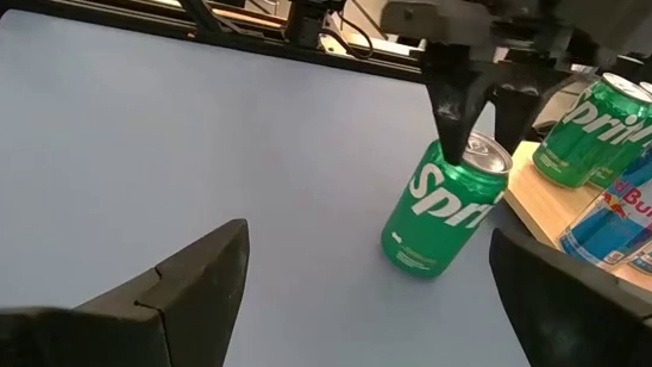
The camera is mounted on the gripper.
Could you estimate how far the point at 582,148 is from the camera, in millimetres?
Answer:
388
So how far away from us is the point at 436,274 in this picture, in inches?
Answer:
12.6
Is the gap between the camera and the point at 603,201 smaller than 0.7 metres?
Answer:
yes
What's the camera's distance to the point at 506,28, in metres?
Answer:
0.227
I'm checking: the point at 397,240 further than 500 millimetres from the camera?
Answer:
no
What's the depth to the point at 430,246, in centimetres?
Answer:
29.6
